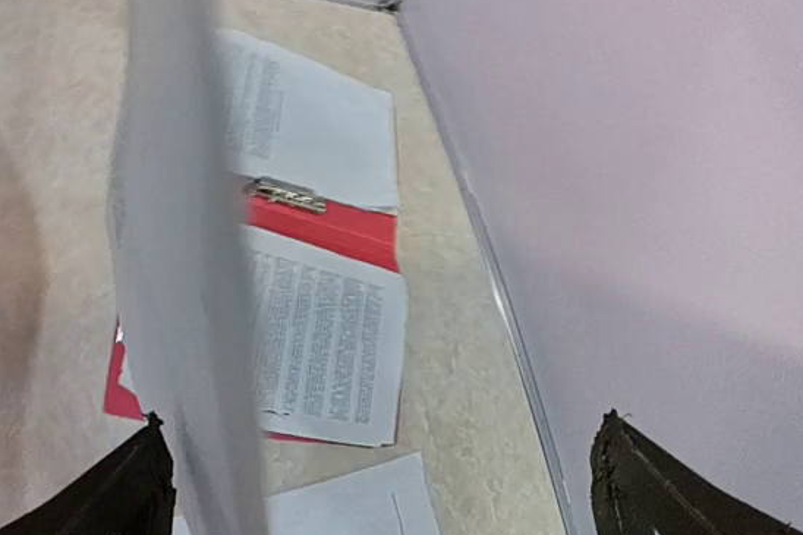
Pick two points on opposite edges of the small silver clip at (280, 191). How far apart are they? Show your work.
Physical size ≈ 9.7 cm
Edge pixels: (249, 183), (325, 205)
Apparent size = √((325 - 249)² + (205 - 183)²) = 79 px
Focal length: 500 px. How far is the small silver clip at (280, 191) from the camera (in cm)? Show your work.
Distance from the camera = focal length × physical size / apparent size = 500 × 9.7 / 79 = 61.4 cm
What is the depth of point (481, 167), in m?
0.779
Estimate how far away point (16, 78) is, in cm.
44.3
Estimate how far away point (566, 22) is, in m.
0.644
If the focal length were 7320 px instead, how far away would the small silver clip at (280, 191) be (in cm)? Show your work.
Distance from the camera = focal length × physical size / apparent size = 7320 × 9.7 / 79 = 898.8 cm
